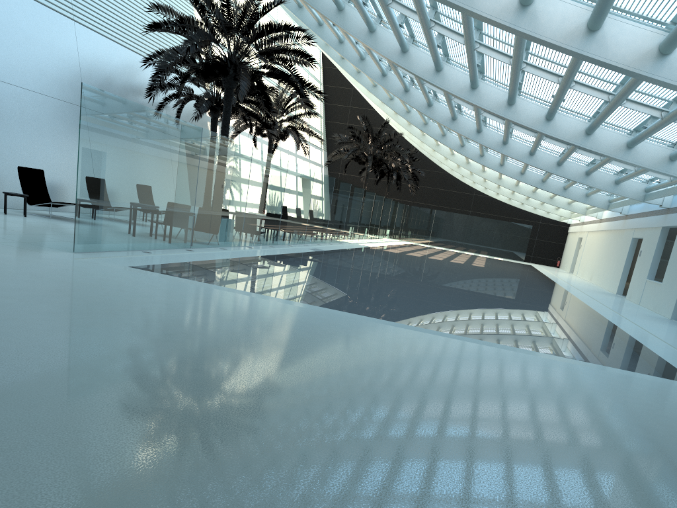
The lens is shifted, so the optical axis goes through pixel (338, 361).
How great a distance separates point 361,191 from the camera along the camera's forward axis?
28.4 meters

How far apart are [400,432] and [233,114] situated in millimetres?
20729

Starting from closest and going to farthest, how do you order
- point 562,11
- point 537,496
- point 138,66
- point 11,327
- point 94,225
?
1. point 537,496
2. point 11,327
3. point 562,11
4. point 94,225
5. point 138,66

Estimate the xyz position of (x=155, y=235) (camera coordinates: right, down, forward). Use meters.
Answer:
(-3.75, -2.58, 11.78)

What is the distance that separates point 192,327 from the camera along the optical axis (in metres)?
5.92

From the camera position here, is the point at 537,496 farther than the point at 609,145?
No

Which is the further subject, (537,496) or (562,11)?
(562,11)

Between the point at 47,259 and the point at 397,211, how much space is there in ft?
110

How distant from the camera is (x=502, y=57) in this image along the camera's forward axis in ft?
35.5

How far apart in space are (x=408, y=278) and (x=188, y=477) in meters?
13.2

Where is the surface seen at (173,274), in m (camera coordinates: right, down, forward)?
(-2.69, -1.41, 9.40)

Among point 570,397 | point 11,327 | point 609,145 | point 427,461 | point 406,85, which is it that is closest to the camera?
point 427,461

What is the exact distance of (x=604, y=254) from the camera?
27451mm

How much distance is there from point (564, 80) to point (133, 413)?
9920 millimetres

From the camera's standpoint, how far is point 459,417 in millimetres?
4518

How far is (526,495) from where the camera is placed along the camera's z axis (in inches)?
131

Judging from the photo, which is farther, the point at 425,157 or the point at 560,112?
the point at 425,157

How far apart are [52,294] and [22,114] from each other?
1264 cm

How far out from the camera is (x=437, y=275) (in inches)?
714

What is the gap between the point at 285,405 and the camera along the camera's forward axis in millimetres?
4127

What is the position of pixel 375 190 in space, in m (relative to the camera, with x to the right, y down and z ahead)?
(2.92, -13.36, 45.00)

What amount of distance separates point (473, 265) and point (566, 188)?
520 cm

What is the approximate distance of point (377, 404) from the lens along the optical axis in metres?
4.49
